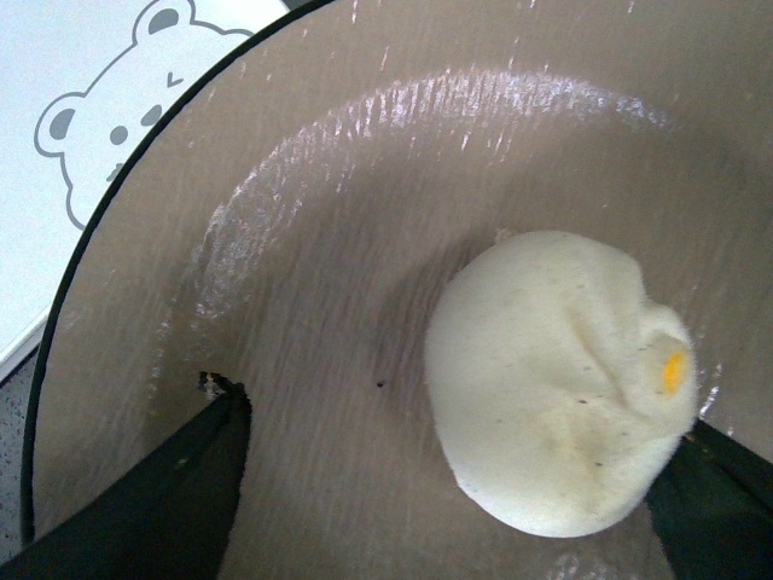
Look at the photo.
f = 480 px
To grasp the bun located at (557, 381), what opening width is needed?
4.8 centimeters.

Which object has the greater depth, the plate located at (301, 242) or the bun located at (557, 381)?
The plate.

